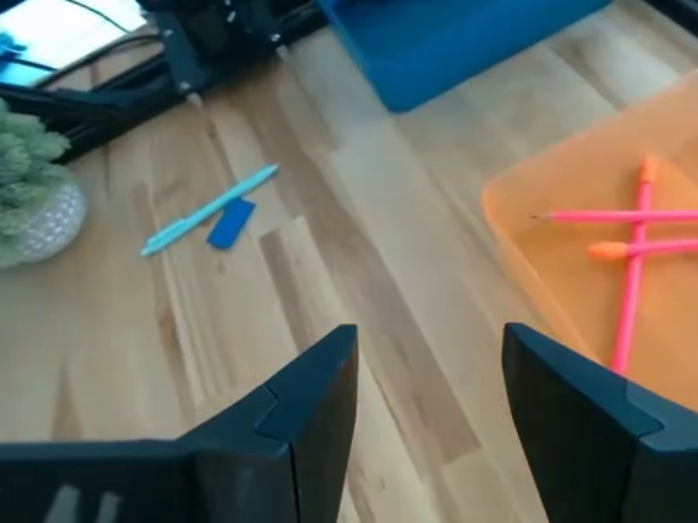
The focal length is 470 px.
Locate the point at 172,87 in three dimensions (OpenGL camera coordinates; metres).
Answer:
(-0.190, 0.188, -0.529)

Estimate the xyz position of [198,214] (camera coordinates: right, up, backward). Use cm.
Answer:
(-13.6, 4.3, -44.5)

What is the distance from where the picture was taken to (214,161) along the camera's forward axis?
1.580 feet

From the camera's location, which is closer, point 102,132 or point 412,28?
point 412,28

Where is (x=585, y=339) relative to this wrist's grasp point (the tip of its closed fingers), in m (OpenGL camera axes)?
(0.133, -0.032, -0.185)

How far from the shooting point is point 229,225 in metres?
0.430

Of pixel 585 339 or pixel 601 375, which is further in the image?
pixel 585 339

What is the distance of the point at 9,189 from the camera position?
41.0 cm

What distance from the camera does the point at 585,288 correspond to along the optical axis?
1.012 ft

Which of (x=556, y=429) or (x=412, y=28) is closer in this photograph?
(x=556, y=429)

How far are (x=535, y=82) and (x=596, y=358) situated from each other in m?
0.252

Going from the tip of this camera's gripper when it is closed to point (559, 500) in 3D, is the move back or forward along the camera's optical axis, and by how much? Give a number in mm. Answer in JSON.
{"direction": "back", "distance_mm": 31}

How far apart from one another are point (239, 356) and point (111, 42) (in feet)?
1.647

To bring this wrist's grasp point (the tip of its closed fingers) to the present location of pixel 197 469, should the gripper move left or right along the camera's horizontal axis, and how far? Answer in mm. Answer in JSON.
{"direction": "left", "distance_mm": 32}

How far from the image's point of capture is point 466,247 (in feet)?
1.155

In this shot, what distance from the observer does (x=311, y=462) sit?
66 mm

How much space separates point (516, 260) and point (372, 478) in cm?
17.6

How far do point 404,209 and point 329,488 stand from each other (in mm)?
322

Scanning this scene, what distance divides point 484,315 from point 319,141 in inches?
9.16

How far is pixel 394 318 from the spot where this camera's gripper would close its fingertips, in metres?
0.237

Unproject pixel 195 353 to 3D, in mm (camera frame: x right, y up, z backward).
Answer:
(-120, -73, -384)

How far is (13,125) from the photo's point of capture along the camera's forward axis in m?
0.424

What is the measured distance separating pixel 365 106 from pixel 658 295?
0.301 m

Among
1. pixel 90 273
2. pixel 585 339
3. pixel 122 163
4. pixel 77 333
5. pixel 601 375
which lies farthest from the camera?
pixel 122 163

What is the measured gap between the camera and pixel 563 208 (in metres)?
0.337

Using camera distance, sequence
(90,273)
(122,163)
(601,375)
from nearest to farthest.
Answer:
(601,375)
(90,273)
(122,163)

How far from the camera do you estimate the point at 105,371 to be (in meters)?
0.404
